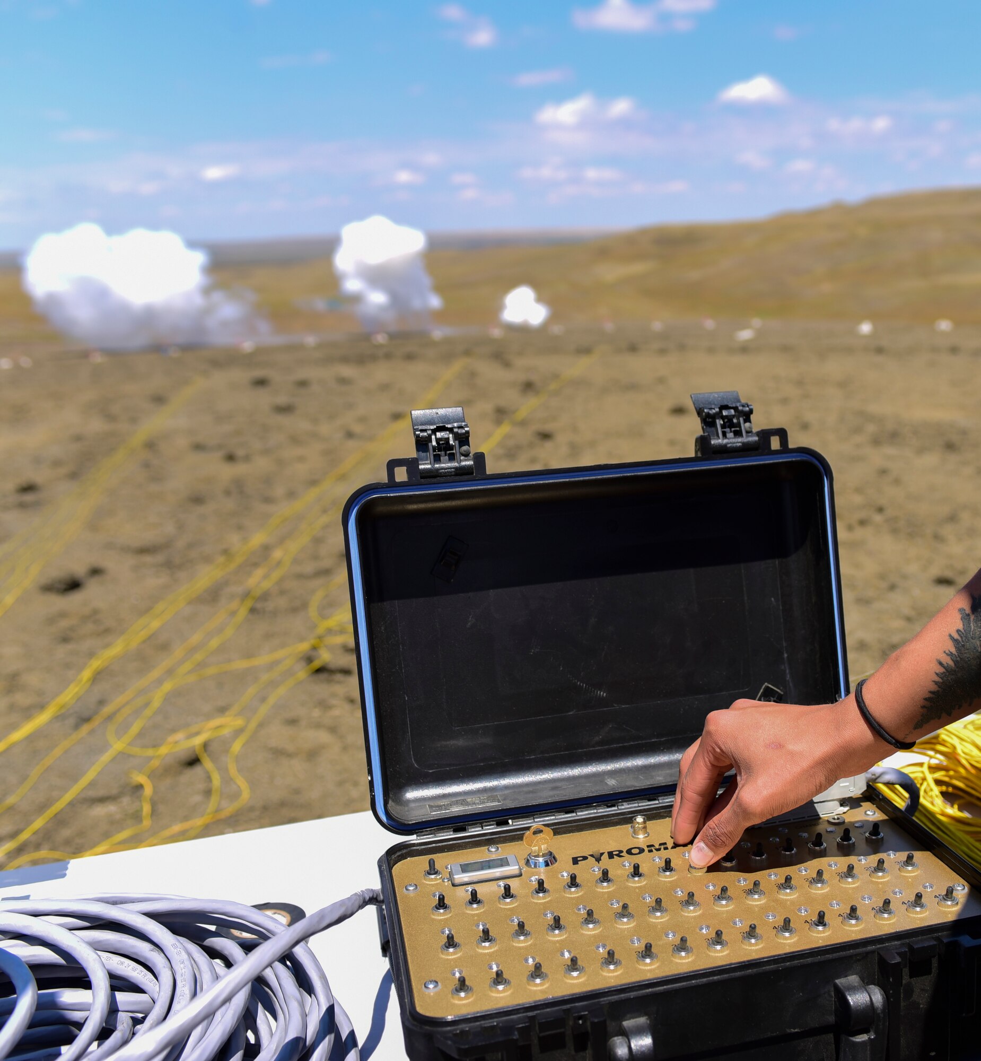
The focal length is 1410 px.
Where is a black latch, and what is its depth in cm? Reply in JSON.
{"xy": [723, 423], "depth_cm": 122.1}
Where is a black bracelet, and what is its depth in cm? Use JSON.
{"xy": [875, 723], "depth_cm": 101.0}
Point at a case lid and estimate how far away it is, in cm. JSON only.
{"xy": [582, 623], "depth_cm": 121.5}
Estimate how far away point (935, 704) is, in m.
0.993
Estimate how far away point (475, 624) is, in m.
1.192
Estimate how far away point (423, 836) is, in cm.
113.6
